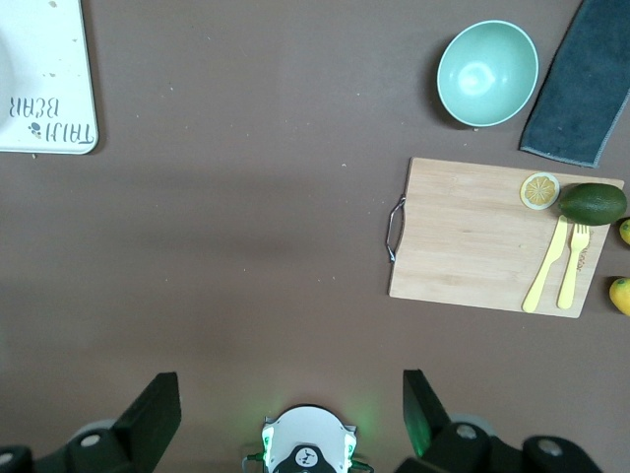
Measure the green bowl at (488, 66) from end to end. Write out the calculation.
Real span: about 13.2 cm
Opposite edges: (453, 39), (521, 107)
Apparent span = sqrt((521 - 453)^2 + (107 - 39)^2) = 96 px
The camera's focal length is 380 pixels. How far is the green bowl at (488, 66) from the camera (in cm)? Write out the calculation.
Distance = focal length * real span / apparent span = 380 * 13.2 / 96 = 52.2 cm
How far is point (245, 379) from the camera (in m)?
0.74
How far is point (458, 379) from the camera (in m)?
0.71
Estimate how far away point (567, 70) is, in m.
0.55
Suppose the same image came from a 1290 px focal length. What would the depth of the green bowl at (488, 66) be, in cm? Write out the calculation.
Distance = focal length * real span / apparent span = 1290 * 13.2 / 96 = 177.4 cm
